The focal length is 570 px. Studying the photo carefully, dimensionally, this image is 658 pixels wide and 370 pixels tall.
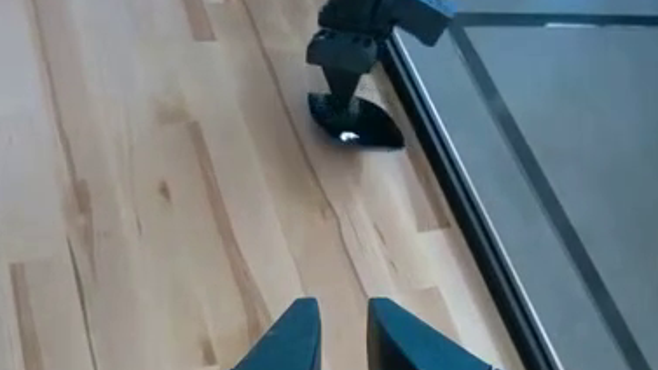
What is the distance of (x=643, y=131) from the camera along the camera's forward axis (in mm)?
2293

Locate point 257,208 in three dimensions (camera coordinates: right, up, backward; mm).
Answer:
(-64, -22, -504)

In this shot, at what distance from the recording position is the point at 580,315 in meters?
1.704

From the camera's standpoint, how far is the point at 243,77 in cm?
57.9

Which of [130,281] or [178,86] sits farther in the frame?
[178,86]

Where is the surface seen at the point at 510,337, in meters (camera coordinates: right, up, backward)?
(0.169, -0.143, -0.526)

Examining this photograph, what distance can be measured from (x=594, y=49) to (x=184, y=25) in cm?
231.2

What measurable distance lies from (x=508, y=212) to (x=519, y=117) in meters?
0.433

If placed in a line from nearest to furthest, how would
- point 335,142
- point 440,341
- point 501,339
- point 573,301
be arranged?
point 440,341
point 501,339
point 335,142
point 573,301

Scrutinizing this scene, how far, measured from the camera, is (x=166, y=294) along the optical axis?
1.425 ft

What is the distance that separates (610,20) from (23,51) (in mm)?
2708

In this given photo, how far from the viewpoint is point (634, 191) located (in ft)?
6.835

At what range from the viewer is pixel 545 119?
2.135 meters

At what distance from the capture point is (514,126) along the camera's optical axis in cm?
205.5

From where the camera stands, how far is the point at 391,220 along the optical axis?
21.65 inches

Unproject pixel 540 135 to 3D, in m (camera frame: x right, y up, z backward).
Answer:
(0.749, 0.172, -2.077)

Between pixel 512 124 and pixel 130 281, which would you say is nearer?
pixel 130 281

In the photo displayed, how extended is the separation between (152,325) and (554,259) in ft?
5.271

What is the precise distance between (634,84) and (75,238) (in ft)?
8.315

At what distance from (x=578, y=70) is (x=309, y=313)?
2523 millimetres

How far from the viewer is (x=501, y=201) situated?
1845mm

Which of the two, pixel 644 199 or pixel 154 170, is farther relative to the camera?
pixel 644 199

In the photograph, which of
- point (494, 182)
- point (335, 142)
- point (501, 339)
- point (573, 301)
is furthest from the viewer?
point (494, 182)
